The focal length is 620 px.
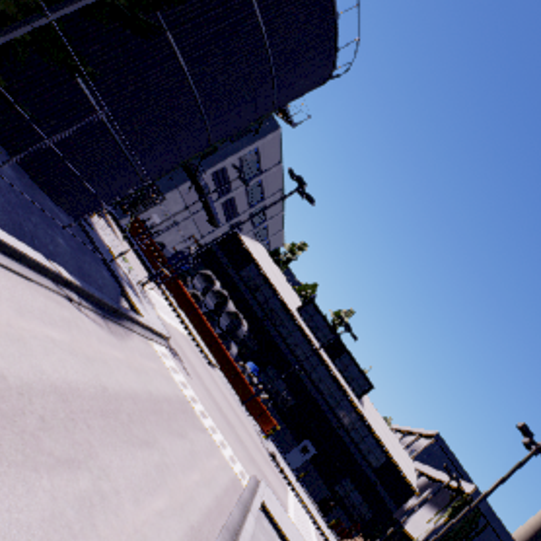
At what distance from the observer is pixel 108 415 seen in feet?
42.7

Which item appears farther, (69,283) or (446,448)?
(446,448)

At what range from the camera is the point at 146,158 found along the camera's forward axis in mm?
24705

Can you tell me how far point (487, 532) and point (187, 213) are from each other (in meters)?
37.3

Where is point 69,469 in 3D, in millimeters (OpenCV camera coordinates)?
(-2570, 2630, 9419)

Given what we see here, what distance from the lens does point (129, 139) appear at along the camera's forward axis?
75.7ft

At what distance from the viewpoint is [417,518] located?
54208 mm

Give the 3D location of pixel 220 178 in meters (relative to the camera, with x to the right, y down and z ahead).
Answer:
(-3.88, -8.49, 56.88)

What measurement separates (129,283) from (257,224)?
161ft

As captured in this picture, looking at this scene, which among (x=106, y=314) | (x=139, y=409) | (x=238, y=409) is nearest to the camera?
(x=139, y=409)

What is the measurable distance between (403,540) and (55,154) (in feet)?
191

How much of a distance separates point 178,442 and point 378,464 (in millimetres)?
43374

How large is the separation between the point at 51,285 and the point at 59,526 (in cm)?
809

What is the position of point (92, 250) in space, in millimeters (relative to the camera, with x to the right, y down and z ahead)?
(-6152, -908, 24517)

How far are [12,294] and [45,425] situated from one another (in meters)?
3.43

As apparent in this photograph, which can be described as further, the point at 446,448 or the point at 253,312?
the point at 446,448

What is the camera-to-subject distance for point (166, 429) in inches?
686

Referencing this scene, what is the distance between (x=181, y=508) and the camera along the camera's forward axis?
13.7m

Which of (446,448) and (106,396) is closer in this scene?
(106,396)

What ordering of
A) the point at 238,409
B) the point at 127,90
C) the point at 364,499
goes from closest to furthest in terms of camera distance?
1. the point at 127,90
2. the point at 238,409
3. the point at 364,499

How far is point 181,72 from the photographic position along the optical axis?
861 inches

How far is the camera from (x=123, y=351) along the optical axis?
1883 cm

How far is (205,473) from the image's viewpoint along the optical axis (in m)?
18.5
